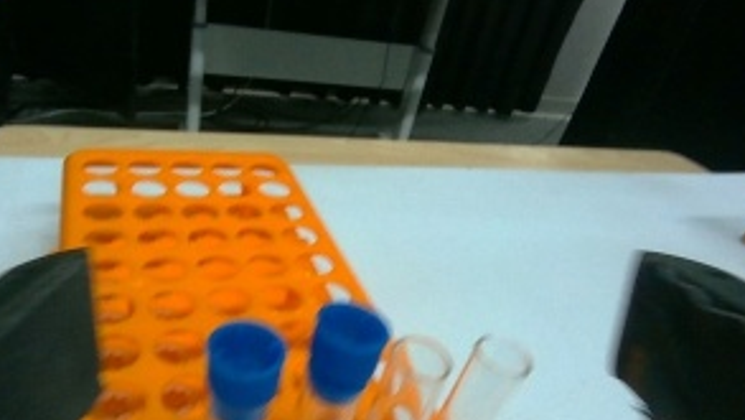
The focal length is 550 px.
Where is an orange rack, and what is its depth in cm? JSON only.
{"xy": [194, 222], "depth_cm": 26.5}
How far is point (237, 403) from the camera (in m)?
0.115
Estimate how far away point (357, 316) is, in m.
0.123
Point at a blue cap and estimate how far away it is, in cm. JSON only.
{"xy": [352, 334], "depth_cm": 12.0}
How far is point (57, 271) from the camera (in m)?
0.078
